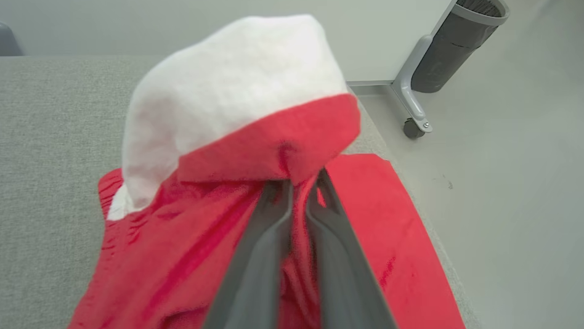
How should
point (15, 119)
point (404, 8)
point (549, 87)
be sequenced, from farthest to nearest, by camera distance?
point (549, 87)
point (404, 8)
point (15, 119)

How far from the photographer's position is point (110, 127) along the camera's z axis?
0.877 ft

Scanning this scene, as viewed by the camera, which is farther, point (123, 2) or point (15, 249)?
point (123, 2)

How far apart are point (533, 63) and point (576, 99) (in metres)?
0.239

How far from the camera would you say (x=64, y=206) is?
21.9 cm

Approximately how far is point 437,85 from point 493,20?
0.250 m

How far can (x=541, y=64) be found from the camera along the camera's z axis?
4.430 feet

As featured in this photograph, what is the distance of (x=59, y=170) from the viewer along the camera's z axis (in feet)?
0.761

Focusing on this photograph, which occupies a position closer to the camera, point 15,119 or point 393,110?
point 15,119

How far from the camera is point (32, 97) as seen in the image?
0.268 meters

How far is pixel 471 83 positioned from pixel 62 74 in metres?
1.254

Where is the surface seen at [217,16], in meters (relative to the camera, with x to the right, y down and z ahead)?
(-0.148, -0.292, 0.584)

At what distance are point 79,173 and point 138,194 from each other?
0.144m

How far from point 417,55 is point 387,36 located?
126mm

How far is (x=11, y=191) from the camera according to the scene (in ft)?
0.702

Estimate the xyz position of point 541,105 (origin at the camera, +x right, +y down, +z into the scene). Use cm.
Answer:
(95.3, -22.4, 114.7)

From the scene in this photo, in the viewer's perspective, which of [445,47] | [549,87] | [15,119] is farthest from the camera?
[549,87]

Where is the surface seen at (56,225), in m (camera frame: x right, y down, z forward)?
(-0.163, 0.043, 0.210)

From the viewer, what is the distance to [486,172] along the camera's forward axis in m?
0.862

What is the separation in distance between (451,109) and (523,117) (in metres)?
0.292

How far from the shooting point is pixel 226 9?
1.896ft

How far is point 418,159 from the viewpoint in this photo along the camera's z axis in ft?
2.695

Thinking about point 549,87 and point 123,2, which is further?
point 549,87
